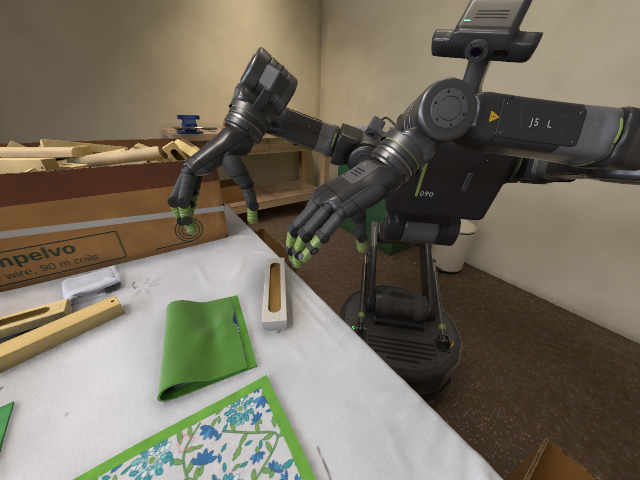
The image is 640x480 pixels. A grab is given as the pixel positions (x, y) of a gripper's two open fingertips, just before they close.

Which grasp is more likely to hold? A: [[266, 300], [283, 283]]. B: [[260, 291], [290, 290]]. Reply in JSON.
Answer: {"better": "B", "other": "too_narrow"}

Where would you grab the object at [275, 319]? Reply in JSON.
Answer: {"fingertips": [[259, 292], [291, 290]]}

